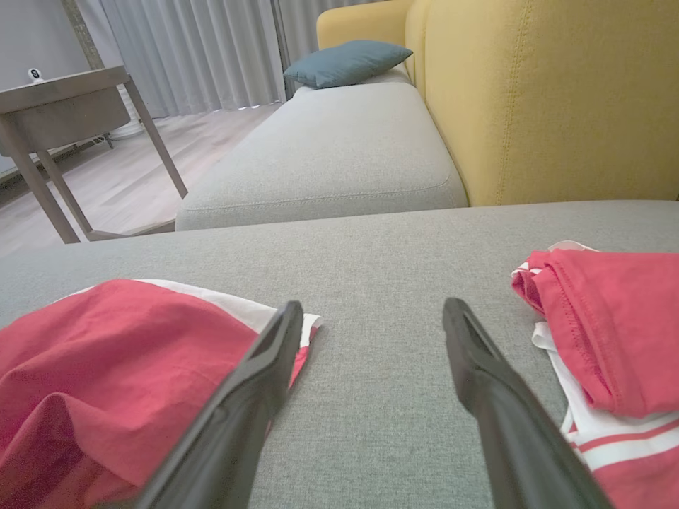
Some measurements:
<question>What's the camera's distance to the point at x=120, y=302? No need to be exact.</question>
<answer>About 24 cm.</answer>
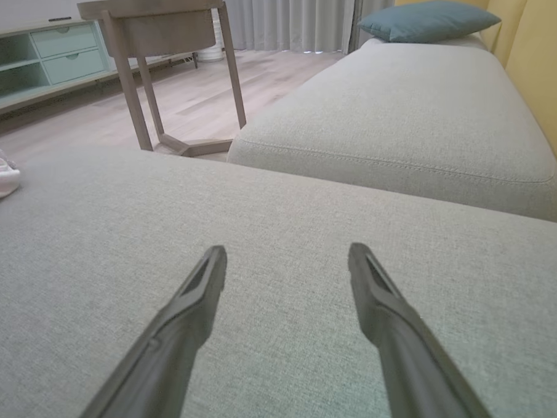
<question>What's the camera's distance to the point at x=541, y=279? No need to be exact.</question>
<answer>About 20 cm.</answer>
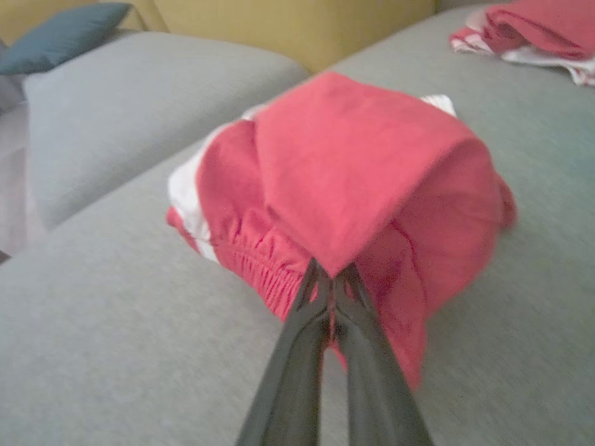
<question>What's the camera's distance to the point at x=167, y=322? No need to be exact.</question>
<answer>About 20 cm.</answer>
